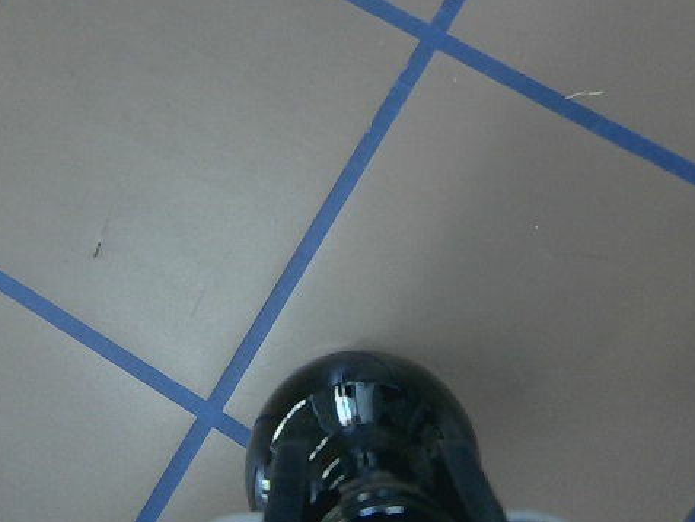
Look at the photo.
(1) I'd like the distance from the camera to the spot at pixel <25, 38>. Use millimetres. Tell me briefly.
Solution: The camera is 380 mm from the spot at pixel <25, 38>.
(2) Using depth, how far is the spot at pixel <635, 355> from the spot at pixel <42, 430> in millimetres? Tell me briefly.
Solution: Roughly 323 mm in a straight line.
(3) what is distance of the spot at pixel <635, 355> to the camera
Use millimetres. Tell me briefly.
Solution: Close to 352 mm.
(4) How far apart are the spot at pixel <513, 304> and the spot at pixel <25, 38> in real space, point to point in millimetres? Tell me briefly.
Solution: Close to 314 mm.
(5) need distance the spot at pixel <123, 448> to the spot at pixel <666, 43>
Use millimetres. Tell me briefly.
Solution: Around 363 mm, point to point.
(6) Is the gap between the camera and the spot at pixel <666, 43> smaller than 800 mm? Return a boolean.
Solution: True
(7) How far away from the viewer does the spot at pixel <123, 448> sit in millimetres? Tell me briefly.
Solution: Maybe 372 mm.
